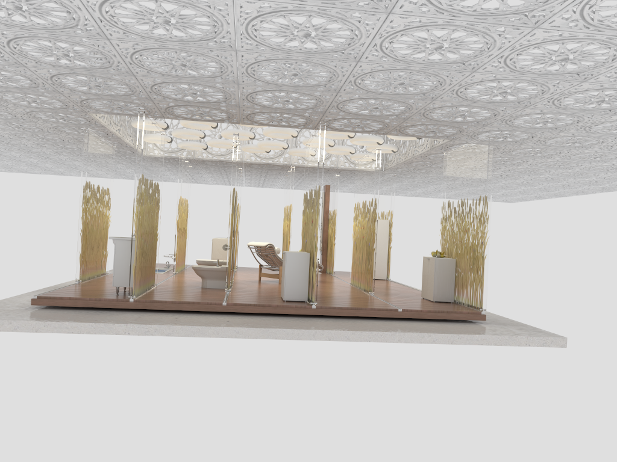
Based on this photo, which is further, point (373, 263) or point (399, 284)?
point (399, 284)

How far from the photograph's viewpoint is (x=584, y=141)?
29.1ft

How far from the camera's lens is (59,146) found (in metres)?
12.6

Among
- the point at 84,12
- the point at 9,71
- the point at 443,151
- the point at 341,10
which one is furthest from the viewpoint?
the point at 443,151

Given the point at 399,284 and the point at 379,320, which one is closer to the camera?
the point at 379,320

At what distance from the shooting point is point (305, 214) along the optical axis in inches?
351

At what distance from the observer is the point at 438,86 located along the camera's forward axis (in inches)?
244

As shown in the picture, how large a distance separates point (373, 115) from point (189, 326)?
3964mm

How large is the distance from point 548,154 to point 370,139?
11.3 feet

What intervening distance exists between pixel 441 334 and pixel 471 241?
2.07m

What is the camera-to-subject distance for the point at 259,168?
1491cm

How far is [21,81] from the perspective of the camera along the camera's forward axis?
22.8 feet

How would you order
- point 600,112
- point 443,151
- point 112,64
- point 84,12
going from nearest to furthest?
point 84,12 < point 112,64 < point 600,112 < point 443,151

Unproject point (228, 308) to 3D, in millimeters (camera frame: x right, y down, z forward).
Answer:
(-1107, 1074, 7352)

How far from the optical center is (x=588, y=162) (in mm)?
11037

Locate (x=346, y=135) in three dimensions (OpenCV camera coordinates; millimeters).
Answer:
(761, -1929, 10795)

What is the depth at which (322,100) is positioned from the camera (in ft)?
23.2

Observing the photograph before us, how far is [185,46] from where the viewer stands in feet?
17.3

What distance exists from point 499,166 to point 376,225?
4454mm

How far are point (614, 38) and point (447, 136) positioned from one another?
451 cm

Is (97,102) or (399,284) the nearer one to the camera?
(97,102)

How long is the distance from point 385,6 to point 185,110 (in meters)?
4.66

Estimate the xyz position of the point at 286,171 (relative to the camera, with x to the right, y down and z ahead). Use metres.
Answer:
(-0.62, -1.70, 15.16)
